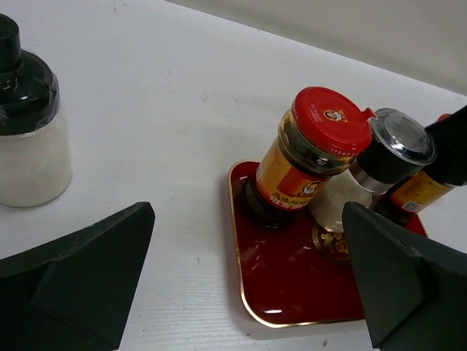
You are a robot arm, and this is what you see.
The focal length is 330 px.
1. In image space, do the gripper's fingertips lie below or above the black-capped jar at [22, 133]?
Below.
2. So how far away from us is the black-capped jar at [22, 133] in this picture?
0.203 metres.
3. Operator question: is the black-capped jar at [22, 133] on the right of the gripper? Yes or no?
No.
